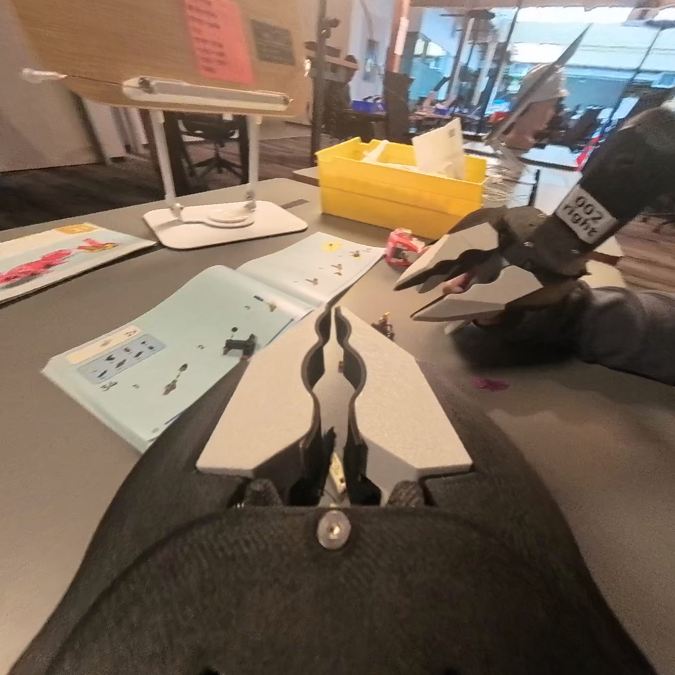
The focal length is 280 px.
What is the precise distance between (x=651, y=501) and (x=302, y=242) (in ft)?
1.442

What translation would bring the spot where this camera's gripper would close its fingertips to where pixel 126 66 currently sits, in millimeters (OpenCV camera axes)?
(-218, -263, 139)

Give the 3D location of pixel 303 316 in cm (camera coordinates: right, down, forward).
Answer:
(-3.2, -2.0, 26.6)

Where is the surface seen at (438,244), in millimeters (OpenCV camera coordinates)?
(75, -69, 211)

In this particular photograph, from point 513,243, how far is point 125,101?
0.409 metres

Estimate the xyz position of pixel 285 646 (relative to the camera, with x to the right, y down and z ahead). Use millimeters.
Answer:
(-7, 42, 38)

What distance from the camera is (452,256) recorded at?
20.6 centimetres

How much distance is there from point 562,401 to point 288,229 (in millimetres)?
421

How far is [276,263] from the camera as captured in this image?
0.369m

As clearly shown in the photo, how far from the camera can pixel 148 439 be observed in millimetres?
178

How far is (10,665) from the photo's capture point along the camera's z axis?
108 mm

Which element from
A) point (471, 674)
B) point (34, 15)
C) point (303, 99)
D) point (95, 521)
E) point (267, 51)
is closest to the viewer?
point (471, 674)

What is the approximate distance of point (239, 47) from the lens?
0.366 meters

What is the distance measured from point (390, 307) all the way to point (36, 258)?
15.80 inches

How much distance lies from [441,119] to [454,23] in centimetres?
190.4

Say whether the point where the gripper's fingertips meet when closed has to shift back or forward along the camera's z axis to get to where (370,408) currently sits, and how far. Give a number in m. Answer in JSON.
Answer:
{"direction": "back", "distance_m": 0.073}

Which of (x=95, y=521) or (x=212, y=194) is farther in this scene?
(x=212, y=194)

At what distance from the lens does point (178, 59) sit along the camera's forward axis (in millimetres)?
322

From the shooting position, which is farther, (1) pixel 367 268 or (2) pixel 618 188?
(1) pixel 367 268

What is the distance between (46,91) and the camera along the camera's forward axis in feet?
8.626

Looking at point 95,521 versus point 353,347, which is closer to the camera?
point 353,347

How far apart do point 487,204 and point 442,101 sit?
18.825ft

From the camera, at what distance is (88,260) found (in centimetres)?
32.6

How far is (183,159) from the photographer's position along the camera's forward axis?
8.442 ft

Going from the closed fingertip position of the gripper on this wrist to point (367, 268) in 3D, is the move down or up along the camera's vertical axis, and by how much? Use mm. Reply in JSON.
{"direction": "up", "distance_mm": 81}

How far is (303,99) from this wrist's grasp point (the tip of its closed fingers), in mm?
474

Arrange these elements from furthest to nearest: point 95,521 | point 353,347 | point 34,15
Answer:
1. point 34,15
2. point 95,521
3. point 353,347
